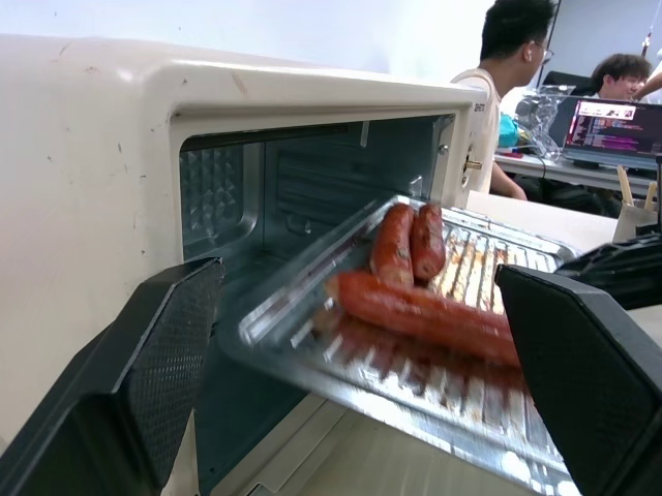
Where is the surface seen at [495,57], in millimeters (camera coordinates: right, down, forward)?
(448, -524, 1096)

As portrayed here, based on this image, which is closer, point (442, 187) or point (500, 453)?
point (500, 453)

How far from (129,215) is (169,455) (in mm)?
61

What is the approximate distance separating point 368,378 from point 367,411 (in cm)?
1.7

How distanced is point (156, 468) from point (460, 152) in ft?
1.169

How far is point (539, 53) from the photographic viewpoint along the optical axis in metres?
1.075

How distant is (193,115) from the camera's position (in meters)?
0.106

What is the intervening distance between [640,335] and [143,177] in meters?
0.109

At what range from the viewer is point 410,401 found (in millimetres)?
153

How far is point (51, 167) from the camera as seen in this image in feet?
0.357

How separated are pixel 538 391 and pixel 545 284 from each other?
0.85 inches

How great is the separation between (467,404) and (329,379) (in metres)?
0.053

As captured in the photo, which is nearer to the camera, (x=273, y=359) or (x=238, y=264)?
(x=273, y=359)

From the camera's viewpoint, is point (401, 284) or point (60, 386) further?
point (401, 284)

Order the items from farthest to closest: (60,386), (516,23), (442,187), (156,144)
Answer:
(516,23) → (442,187) → (156,144) → (60,386)

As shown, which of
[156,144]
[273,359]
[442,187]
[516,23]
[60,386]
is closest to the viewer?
[60,386]

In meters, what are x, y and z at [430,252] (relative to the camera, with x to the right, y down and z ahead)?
(0.062, 0.002, 0.253)

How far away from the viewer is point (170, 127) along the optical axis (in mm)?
101

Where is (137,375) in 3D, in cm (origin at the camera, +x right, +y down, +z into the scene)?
(-2.9, 1.9, 6.0)

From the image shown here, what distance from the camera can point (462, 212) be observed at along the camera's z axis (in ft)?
1.174

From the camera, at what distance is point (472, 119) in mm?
358

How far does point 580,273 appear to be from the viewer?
21.9 centimetres

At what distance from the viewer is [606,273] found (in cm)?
20.6
